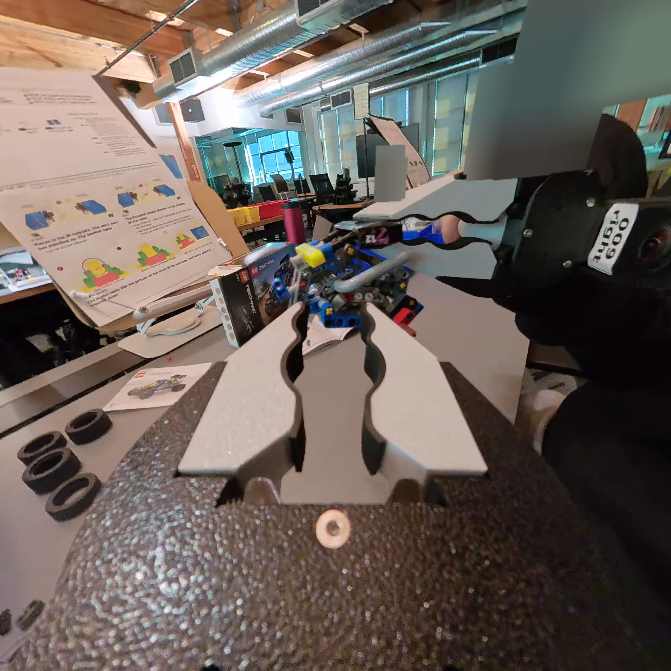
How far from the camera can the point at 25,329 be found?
147.9cm

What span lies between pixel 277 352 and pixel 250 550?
0.200ft

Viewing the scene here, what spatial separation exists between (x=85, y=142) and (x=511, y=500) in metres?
0.744

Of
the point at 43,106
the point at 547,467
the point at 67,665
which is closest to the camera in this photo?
the point at 67,665

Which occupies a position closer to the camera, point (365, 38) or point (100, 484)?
point (100, 484)

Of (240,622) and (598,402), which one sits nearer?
(240,622)

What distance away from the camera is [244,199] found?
2.513 metres

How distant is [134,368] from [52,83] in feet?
1.713

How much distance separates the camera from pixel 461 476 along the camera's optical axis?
0.063 metres

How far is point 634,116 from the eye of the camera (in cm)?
236.4

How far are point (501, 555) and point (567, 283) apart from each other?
25.4 centimetres

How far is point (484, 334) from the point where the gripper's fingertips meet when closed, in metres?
0.411

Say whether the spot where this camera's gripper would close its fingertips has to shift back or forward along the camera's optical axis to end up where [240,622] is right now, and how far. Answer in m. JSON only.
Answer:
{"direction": "back", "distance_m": 0.113}

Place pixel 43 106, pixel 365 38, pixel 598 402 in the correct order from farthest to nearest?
1. pixel 365 38
2. pixel 43 106
3. pixel 598 402

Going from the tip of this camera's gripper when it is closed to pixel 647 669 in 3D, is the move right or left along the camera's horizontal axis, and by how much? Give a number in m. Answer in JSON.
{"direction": "right", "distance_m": 0.169}

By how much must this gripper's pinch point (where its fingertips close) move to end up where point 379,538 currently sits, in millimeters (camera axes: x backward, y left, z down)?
(104, -8, 50)

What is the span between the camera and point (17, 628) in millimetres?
206

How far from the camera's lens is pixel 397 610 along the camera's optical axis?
0.135 ft

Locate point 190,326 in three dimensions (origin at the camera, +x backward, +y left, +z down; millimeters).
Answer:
(-639, 328, -21)

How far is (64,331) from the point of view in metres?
1.639

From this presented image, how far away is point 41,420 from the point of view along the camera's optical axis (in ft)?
1.359

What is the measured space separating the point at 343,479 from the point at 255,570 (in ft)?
0.841

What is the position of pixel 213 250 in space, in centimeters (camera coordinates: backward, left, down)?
(-59.6, 25.8, -17.9)

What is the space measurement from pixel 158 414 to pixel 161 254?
30.0 centimetres

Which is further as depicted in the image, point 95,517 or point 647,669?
point 647,669

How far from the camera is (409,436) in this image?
7.1 centimetres

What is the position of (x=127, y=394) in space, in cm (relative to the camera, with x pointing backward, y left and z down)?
(-43.7, 32.3, 9.2)
